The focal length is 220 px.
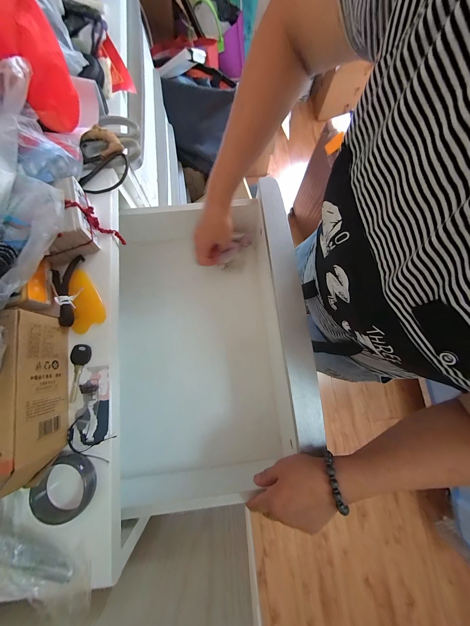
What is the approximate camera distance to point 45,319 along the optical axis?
0.920ft

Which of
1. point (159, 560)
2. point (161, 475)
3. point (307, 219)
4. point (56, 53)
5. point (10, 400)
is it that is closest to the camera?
point (10, 400)

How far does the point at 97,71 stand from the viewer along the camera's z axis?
0.388 m

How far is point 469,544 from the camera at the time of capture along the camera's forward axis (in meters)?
1.032

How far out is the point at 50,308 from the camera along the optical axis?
1.066 feet

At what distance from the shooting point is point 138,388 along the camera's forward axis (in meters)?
0.488

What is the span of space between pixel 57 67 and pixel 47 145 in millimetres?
88

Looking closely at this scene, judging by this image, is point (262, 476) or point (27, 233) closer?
point (27, 233)

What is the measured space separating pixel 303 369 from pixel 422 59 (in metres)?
0.343

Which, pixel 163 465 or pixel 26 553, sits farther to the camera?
pixel 163 465

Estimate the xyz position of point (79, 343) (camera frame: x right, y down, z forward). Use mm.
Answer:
(-217, 43, 313)

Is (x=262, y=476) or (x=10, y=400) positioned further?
(x=262, y=476)

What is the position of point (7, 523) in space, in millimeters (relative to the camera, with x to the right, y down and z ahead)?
(-263, 245, 260)

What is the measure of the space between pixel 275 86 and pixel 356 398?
4.852 ft

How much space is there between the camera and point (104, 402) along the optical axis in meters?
0.299

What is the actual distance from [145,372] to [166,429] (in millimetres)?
130

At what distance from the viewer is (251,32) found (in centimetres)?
123.0

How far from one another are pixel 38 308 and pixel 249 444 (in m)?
0.437

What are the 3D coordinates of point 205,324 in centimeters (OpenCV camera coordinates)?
(-7.9, 3.1, 60.2)

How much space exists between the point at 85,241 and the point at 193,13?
4.759 ft

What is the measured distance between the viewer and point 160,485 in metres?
0.366

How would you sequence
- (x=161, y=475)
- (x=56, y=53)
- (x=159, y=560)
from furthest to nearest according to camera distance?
1. (x=161, y=475)
2. (x=159, y=560)
3. (x=56, y=53)

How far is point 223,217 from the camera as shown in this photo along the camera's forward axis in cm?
38.2
